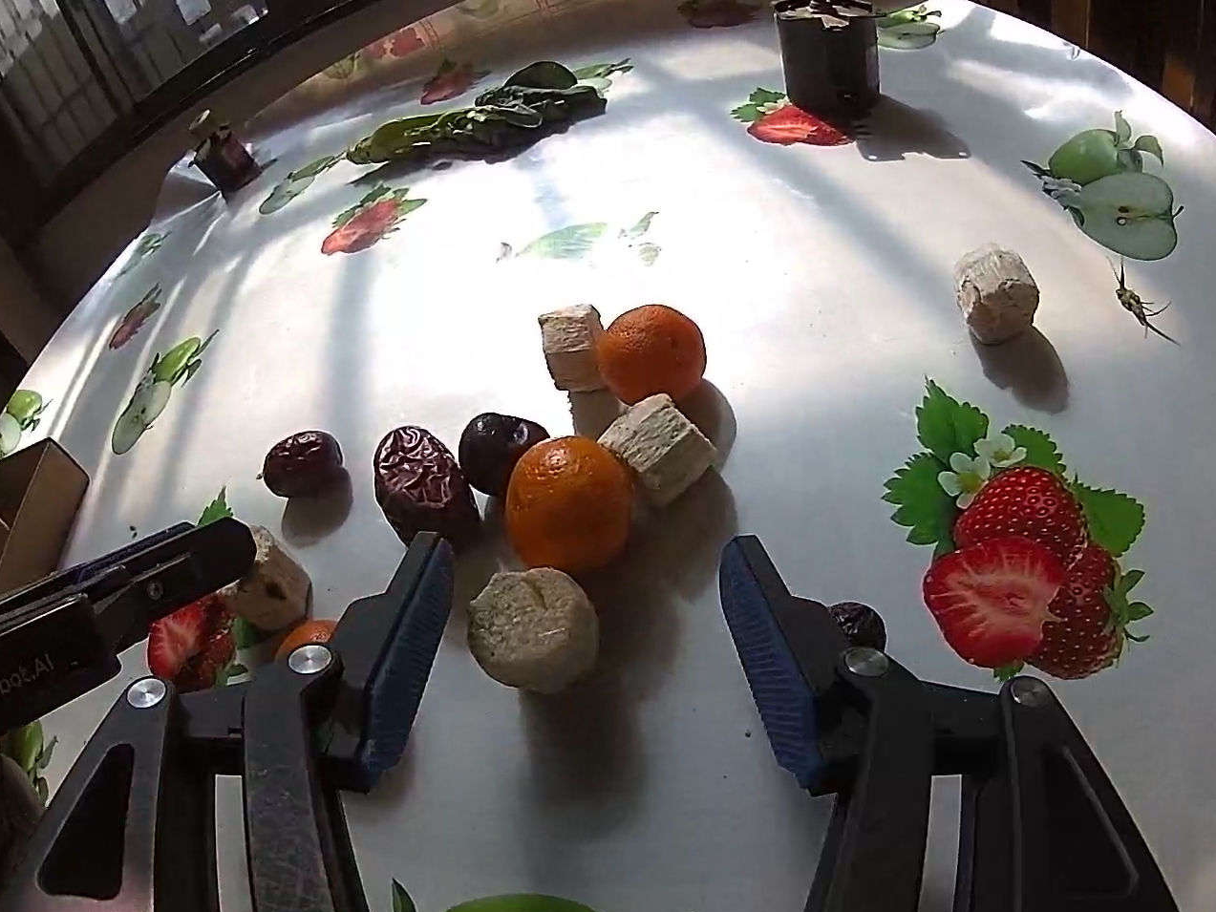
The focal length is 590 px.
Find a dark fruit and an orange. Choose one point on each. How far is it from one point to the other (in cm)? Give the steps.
Dark fruit: pixel (494, 441), depth ≈ 15.9 cm
Orange: pixel (568, 489), depth ≈ 13.0 cm
Difference in the image plane ≈ 2.3 cm
Depth difference = 15.9 − 13.0 = 2.9 cm
Total distance = √(difference in the image plane² + depth difference²) = √(2.3² + 2.9²) = 3.7 cm
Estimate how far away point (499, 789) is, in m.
0.11
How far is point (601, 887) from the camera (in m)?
0.09
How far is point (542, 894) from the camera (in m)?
0.09
